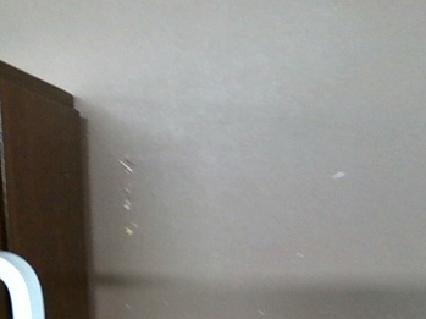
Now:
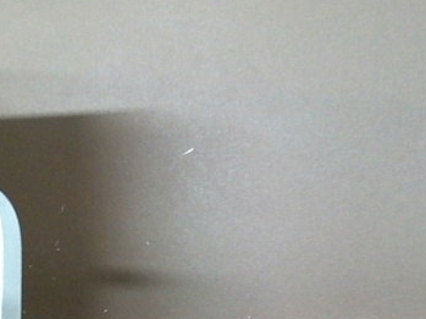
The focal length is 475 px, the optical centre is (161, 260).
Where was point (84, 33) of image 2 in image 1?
[240, 65]
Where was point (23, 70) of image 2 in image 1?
[181, 100]
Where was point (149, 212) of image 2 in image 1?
[303, 227]
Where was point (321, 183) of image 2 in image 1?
out of view
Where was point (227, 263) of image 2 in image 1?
[374, 271]
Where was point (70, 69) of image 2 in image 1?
[226, 99]
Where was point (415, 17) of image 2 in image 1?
out of view
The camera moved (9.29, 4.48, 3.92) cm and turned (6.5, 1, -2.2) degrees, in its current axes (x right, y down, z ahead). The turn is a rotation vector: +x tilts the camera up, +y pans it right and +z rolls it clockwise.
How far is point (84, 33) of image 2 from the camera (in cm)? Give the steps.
Match in image 1: (240, 65)
Lens distortion: small
Without the rotation = (240, 65) rotated by (-6.5, -1, 2.2) degrees = (235, 129)
Disparity in x = 235 - 84 = 151 px
Pixels from centre = 235 - 161 = 74 px
Depth = (focal length × move right - pixels from centre × move ahead) / disparity = (475 × 9.29 - 74 × 3.92) / 151 = (4412.75 - 290.08) / 151 = 4122.67 / 151 = 27.3 cm
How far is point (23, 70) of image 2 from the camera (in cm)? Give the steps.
Match in image 1: (181, 100)
Lens distortion: small
Without the rotation = (181, 100) rotated by (-6.5, -1, 2.2) degrees = (177, 159)
Disparity in x = 177 - 23 = 154 px
Pixels from centre = 177 - 161 = 16 px
Depth = (focal length × move right - pixels from centre × move ahead) / disparity = (475 × 9.29 - 16 × 3.92) / 154 = (4412.75 - 62.72) / 154 = 4350.03 / 154 = 28.2 cm
